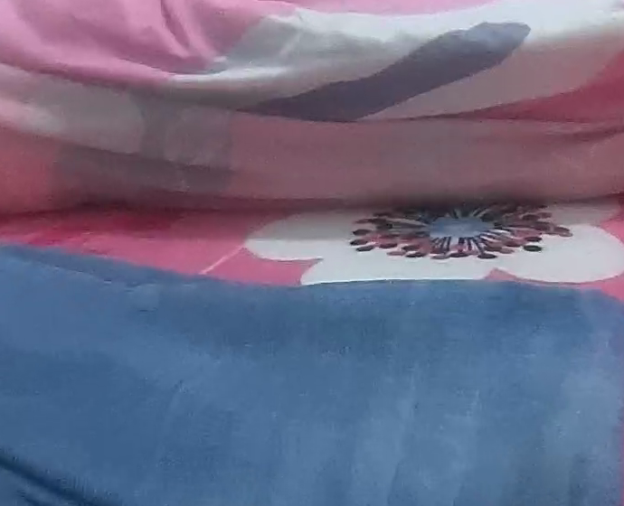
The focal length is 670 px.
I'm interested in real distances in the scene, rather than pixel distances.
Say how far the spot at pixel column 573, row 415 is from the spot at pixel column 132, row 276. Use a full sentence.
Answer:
A string stretched from the spot at pixel column 573, row 415 to the spot at pixel column 132, row 276 would measure 233mm.
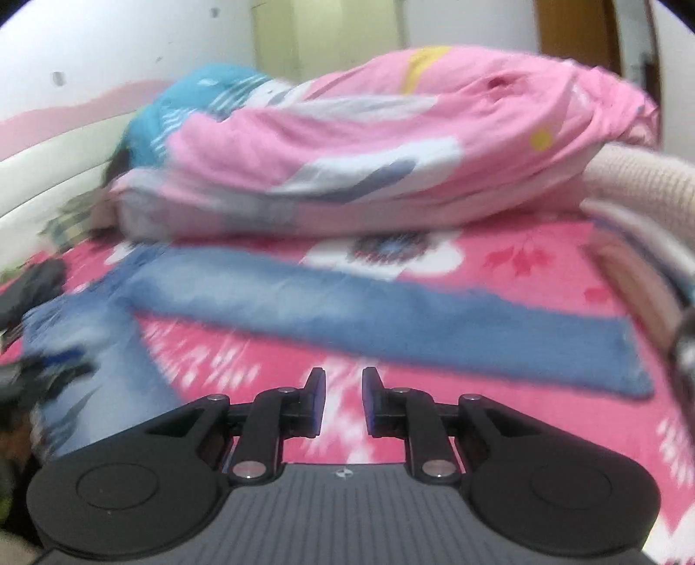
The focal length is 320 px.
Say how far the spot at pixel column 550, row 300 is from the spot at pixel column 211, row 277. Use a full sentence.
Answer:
A string stretched from the spot at pixel column 550, row 300 to the spot at pixel column 211, row 277 would measure 499mm.
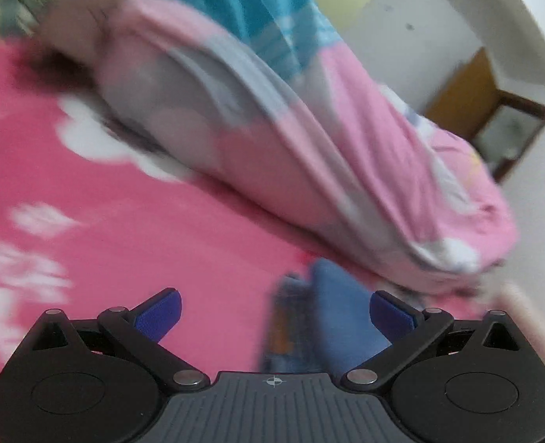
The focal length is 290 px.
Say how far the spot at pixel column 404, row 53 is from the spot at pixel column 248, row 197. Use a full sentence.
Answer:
A string stretched from the spot at pixel column 404, row 53 to the spot at pixel column 248, row 197 would measure 2557mm.
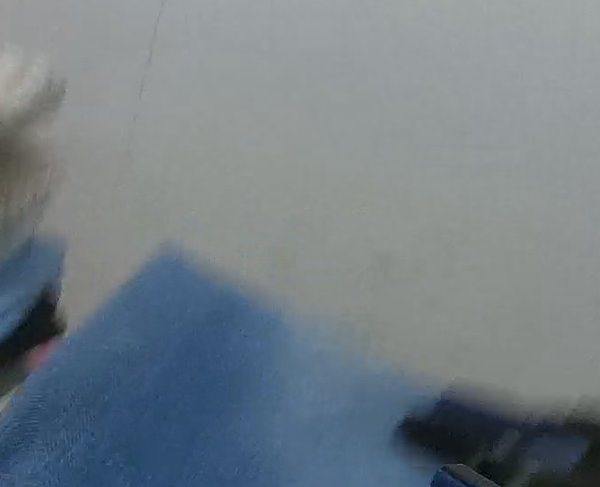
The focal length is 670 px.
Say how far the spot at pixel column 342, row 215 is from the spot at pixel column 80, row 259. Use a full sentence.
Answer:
A string stretched from the spot at pixel column 342, row 215 to the spot at pixel column 80, row 259 would measure 492mm.
